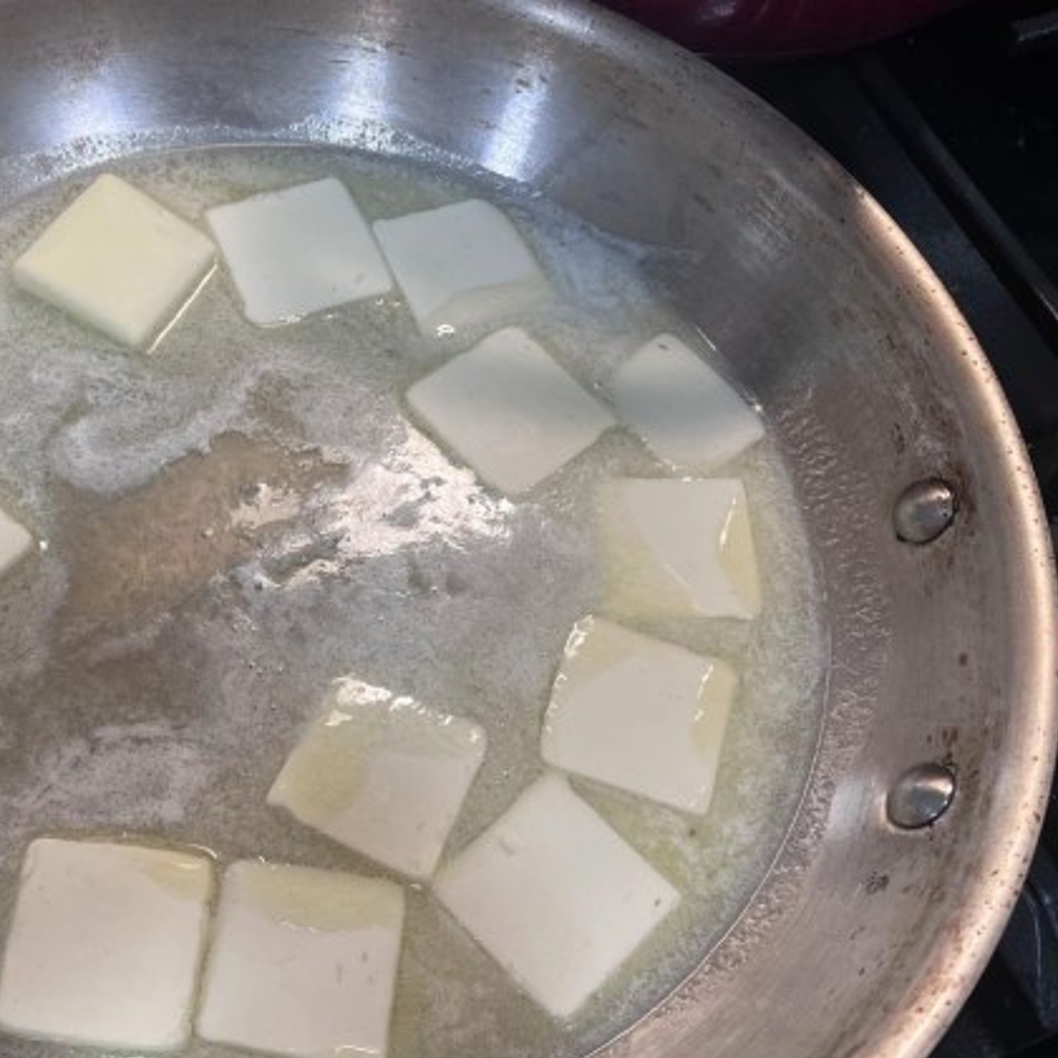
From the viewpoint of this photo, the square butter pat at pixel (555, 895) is thirty-nine centimetres away.
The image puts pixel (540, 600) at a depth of forty-two centimetres.
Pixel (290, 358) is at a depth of forty-four centimetres.
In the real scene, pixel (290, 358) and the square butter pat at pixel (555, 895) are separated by twelve centimetres, point to point.
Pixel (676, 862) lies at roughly forty centimetres from the camera.
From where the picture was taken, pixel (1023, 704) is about thirty-seven centimetres away.
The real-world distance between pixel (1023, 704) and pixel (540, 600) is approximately nine centimetres.
